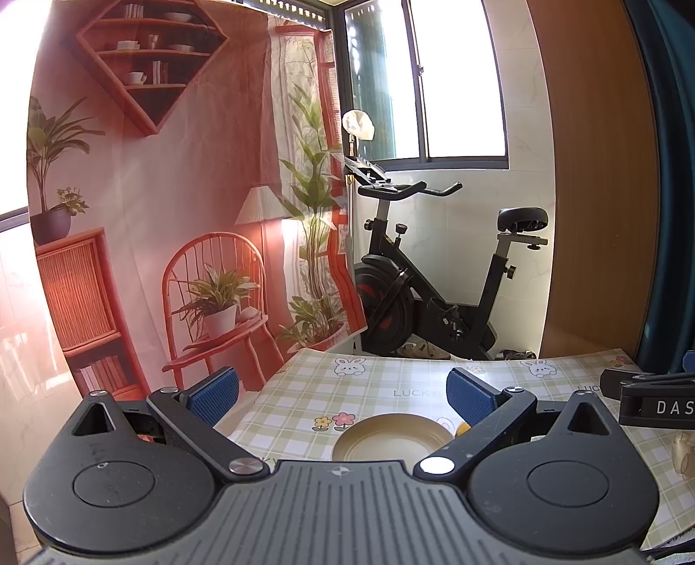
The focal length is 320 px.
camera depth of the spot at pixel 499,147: 136.7 cm
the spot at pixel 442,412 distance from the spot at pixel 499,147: 139.0 cm
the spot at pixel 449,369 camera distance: 69.5 cm
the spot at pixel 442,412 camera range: 55.3 cm
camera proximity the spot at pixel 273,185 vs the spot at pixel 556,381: the spot at pixel 556,381
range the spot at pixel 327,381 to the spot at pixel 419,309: 87.0 cm
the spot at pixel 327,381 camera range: 68.9 cm
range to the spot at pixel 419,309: 145.7 cm
